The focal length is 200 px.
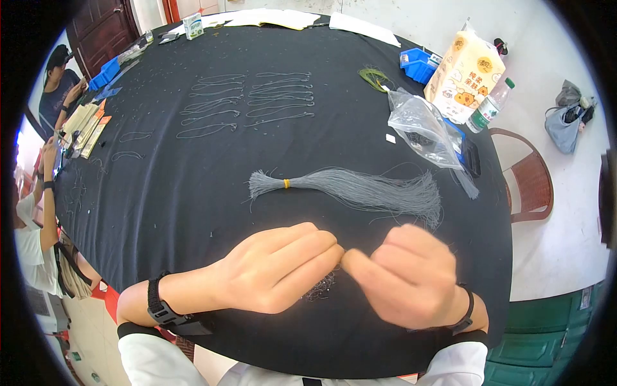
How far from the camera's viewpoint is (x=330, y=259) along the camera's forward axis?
12.7cm

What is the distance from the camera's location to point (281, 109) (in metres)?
0.344

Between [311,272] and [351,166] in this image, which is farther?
[351,166]

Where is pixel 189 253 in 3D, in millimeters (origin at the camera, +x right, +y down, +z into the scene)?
(-180, 78, 235)

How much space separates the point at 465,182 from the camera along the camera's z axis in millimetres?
341

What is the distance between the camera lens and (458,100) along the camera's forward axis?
0.359 m

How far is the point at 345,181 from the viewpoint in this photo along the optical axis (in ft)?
0.999

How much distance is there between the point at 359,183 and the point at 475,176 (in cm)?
30.3

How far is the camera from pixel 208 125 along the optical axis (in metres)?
0.309

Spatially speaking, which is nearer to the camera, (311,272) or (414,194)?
(311,272)

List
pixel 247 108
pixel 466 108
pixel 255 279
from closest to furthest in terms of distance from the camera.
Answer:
1. pixel 255 279
2. pixel 247 108
3. pixel 466 108

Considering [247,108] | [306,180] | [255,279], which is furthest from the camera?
[247,108]

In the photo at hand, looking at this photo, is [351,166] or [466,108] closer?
[351,166]

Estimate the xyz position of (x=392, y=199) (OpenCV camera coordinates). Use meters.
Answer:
(0.129, 0.001, 0.306)

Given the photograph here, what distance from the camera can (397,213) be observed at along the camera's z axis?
30.1 centimetres

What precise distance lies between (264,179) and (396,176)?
0.729ft

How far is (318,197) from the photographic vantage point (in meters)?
0.290

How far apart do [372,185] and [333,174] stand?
0.066m

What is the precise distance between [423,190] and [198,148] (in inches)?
16.00

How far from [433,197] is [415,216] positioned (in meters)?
0.060

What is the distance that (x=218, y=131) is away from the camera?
1.010 ft

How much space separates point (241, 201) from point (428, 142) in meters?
0.387

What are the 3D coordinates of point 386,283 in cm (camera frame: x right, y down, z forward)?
(4.4, 5.1, 10.6)
